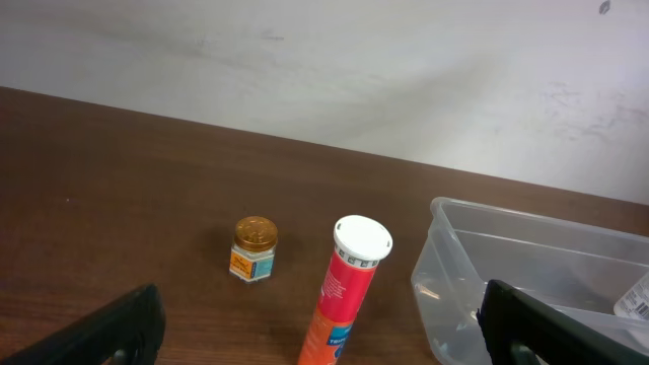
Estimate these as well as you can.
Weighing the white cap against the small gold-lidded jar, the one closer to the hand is the white cap.
